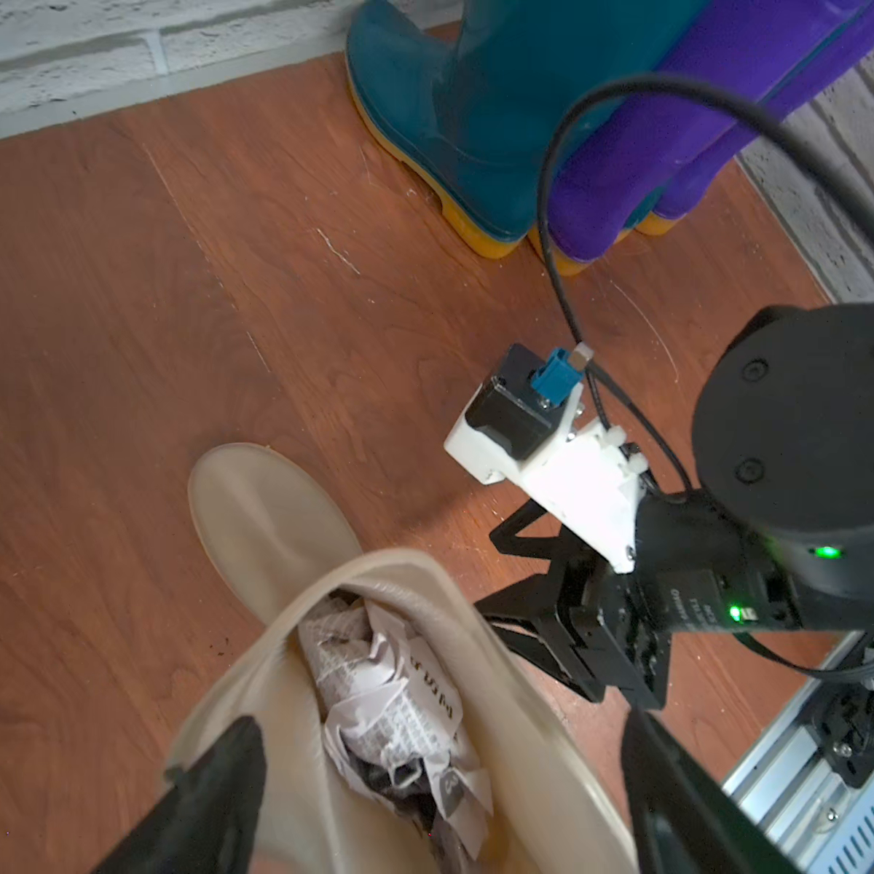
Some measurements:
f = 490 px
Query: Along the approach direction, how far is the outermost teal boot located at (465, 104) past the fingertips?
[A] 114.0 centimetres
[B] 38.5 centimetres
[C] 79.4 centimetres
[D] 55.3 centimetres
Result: B
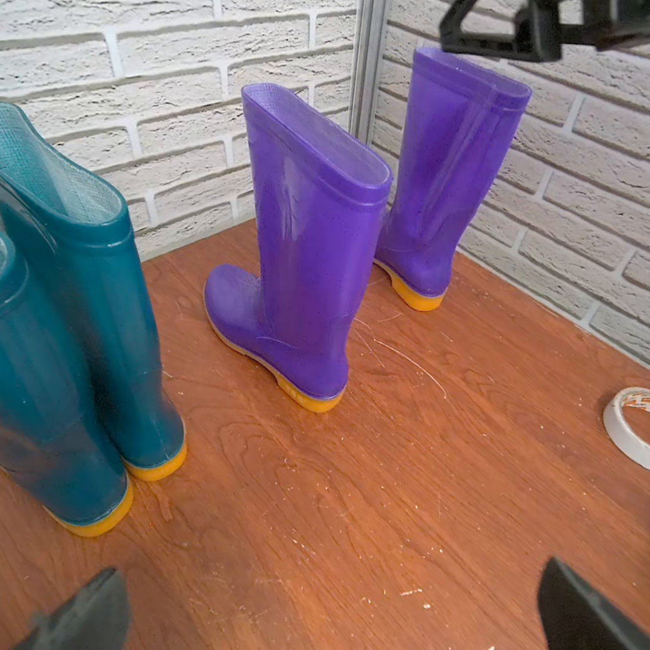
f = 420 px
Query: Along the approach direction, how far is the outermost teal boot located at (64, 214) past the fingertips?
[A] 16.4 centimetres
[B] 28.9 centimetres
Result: A
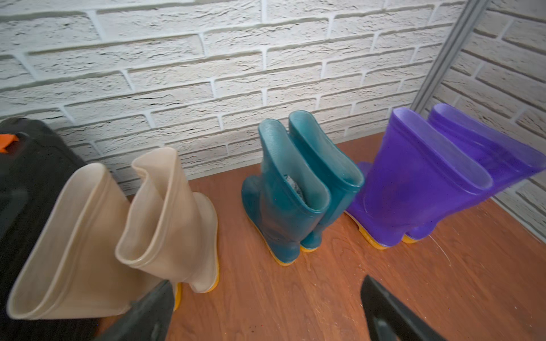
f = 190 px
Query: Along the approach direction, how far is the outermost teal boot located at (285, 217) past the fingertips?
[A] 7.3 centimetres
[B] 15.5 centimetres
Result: B
